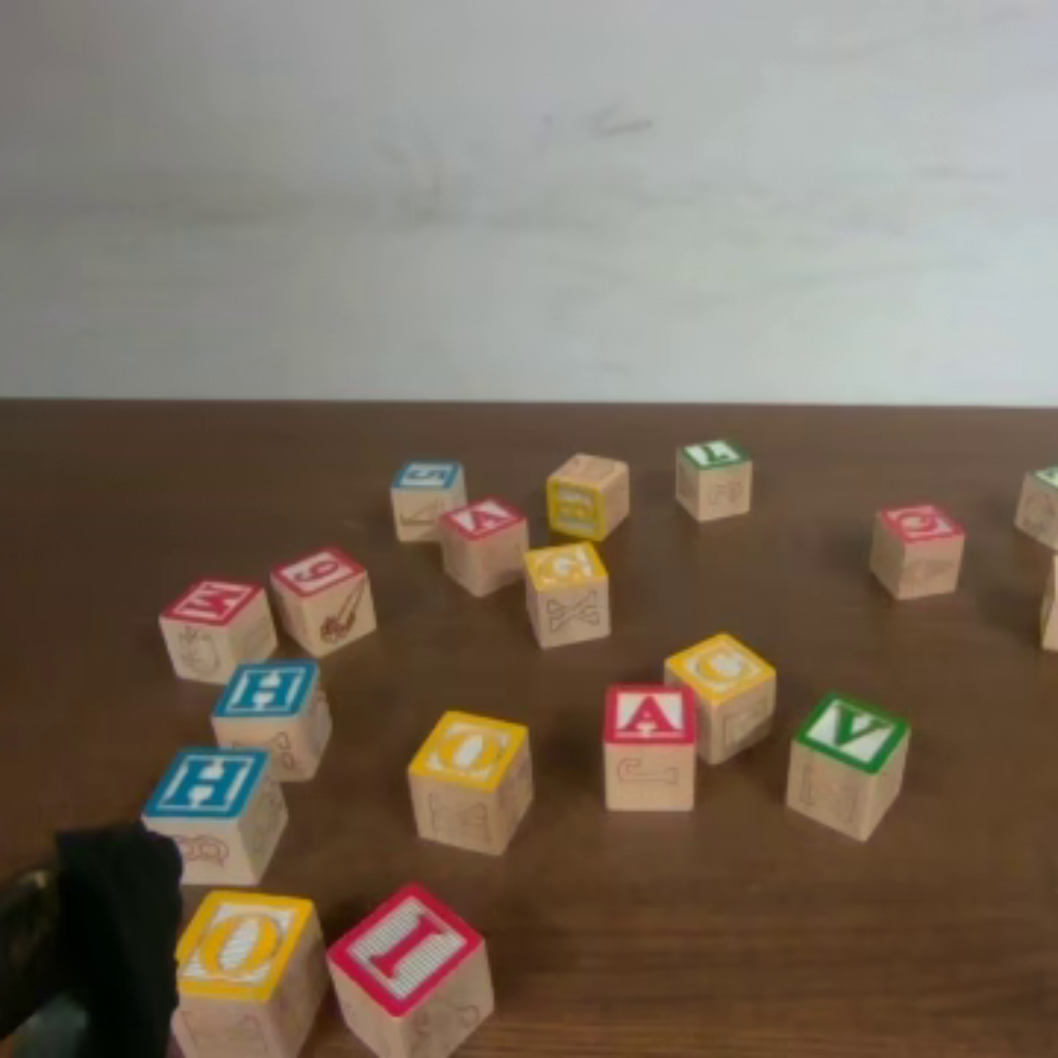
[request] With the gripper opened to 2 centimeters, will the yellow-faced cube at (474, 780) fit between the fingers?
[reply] No.
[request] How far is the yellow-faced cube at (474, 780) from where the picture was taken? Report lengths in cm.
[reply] About 29.3 centimeters.
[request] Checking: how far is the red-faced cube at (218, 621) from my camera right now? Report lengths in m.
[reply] About 0.368 meters.
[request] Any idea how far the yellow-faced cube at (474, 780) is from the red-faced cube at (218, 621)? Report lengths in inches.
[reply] About 5.6 inches.
